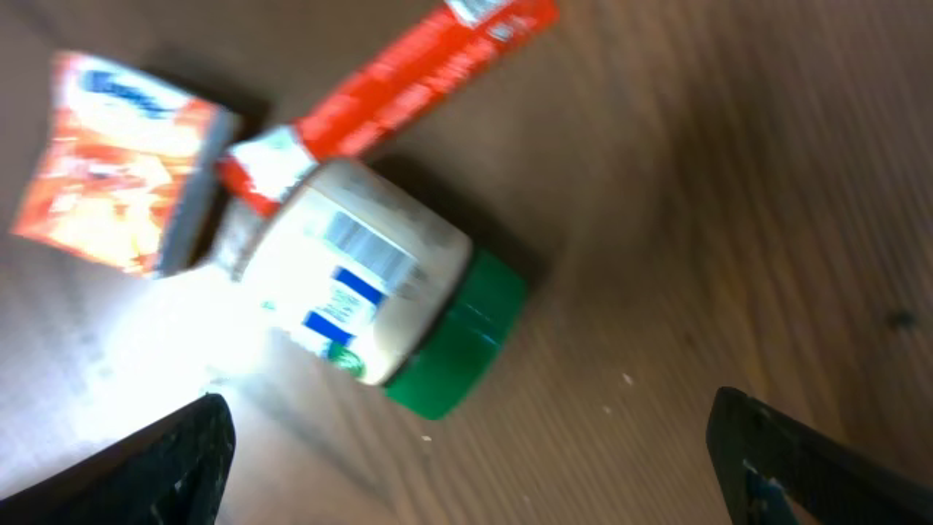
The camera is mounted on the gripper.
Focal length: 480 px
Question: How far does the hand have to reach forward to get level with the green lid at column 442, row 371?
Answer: 5.6 centimetres

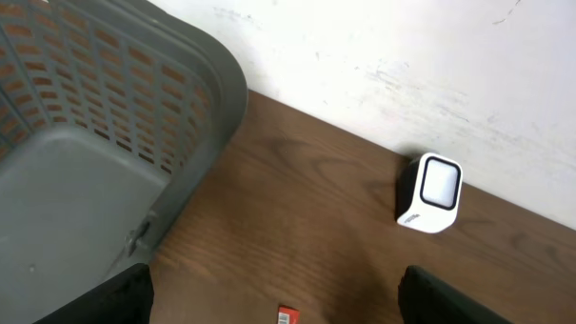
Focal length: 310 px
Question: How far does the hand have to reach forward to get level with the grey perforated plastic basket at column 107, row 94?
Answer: 31.5 centimetres

